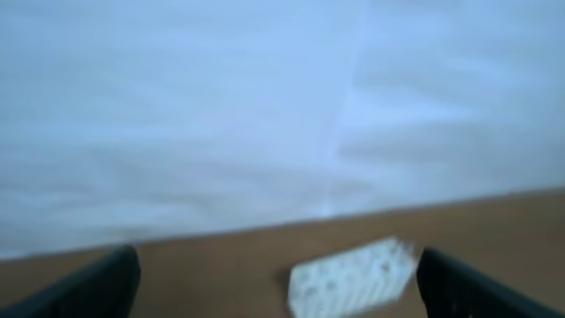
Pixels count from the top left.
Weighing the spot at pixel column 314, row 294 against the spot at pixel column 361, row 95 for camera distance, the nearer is the spot at pixel column 314, row 294.
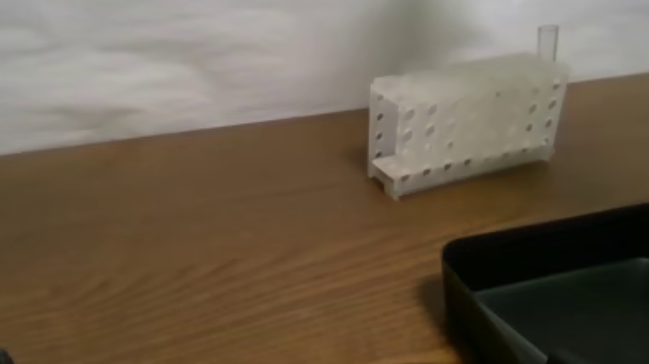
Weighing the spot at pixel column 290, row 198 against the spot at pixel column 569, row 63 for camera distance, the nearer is the spot at pixel column 290, row 198.
